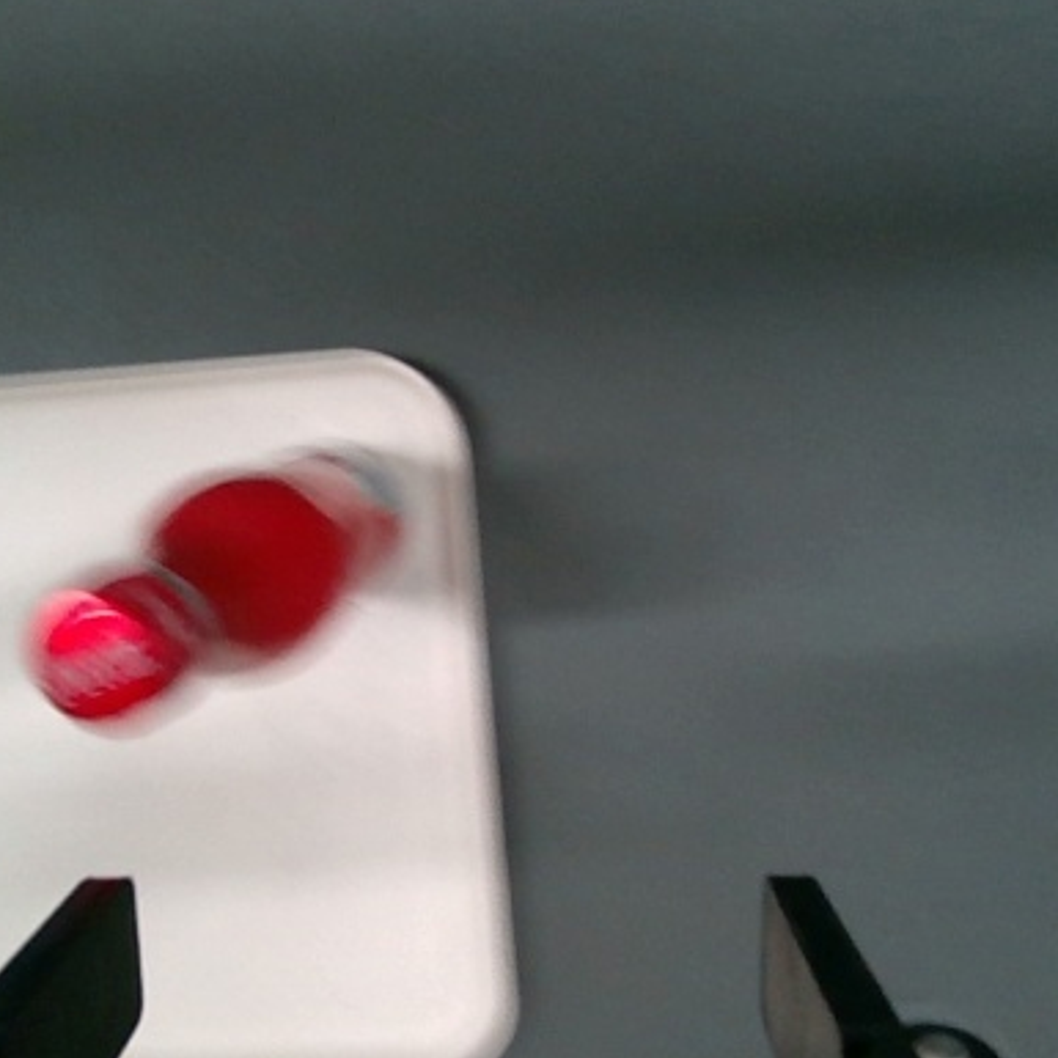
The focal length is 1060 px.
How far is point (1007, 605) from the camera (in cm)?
36.2
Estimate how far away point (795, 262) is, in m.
0.350
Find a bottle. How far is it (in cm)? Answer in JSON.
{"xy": [256, 553], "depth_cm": 24.1}
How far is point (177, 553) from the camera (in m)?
0.233
